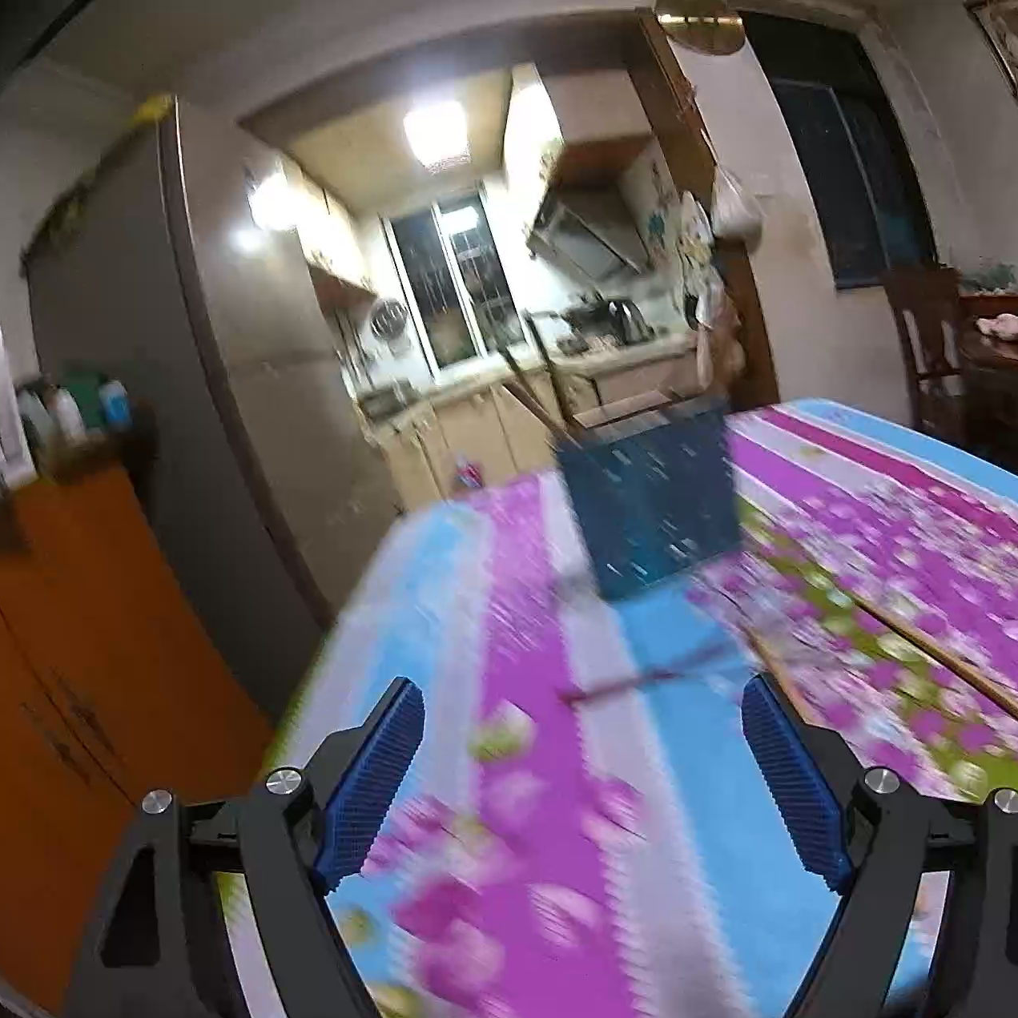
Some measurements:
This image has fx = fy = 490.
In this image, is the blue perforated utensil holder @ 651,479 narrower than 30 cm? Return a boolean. true
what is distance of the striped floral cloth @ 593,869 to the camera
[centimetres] The depth is 20.5 cm.
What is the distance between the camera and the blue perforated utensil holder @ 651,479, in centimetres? It's 37.4 cm away.
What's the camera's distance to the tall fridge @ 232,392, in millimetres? 688 mm.
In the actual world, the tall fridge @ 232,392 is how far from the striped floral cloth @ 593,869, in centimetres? Around 90.2 cm.
